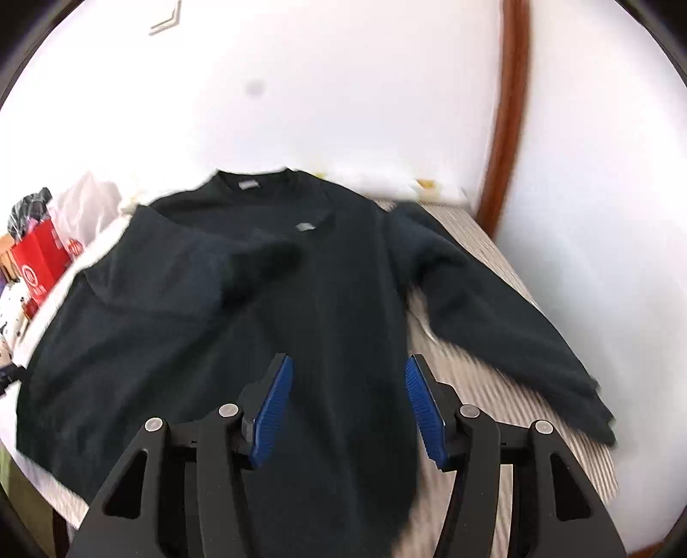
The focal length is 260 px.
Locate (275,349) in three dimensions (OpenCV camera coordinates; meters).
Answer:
(-0.064, 0.049, 0.224)

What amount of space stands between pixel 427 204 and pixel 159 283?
1.714 feet

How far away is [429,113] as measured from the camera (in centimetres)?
47.8

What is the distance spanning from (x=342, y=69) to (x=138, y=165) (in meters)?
0.549

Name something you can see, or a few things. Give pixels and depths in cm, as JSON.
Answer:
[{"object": "sweatshirt", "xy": [241, 326], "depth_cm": 23.8}]

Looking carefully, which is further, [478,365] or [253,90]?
[253,90]

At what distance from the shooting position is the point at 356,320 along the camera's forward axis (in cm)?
25.8

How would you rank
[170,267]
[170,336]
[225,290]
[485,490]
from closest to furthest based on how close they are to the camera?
[485,490], [170,336], [225,290], [170,267]

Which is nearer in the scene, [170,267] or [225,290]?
[225,290]

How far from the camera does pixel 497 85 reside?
1.369 feet

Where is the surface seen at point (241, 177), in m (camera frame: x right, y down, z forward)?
(-0.224, -0.240, 0.489)

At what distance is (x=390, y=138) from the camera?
1.685 ft

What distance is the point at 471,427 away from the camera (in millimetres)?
67

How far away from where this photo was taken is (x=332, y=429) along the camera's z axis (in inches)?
7.10

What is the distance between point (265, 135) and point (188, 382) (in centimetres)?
51.5

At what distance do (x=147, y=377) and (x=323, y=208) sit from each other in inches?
15.15

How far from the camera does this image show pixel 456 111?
1.547ft

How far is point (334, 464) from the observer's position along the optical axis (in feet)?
0.524
